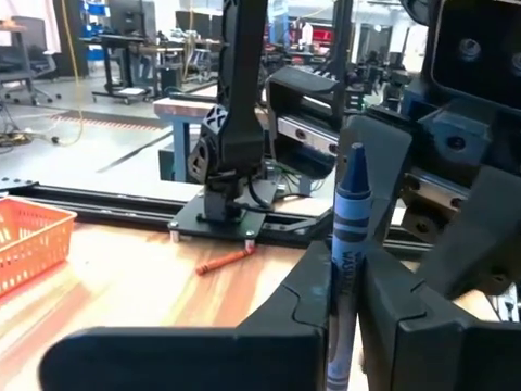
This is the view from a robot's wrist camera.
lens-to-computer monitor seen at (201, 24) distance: 504.4 centimeters
